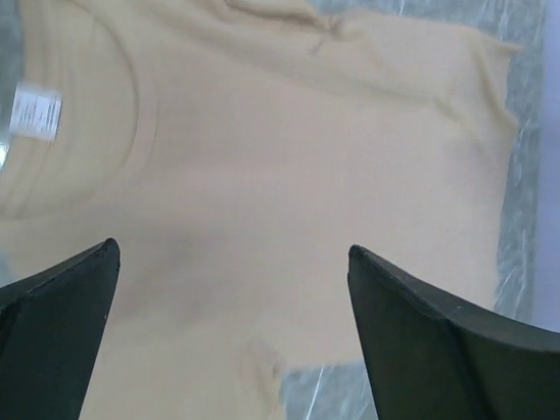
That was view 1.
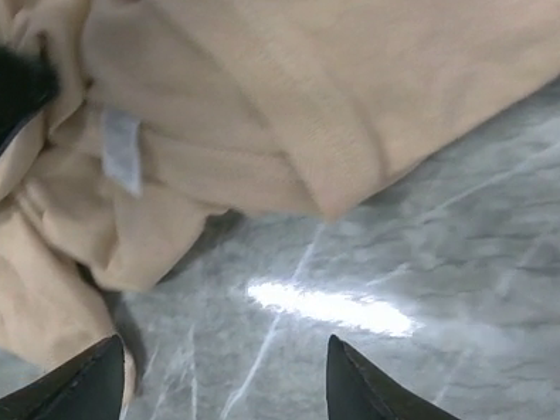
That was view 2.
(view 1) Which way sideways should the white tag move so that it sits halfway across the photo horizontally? right
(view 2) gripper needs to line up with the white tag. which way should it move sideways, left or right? left
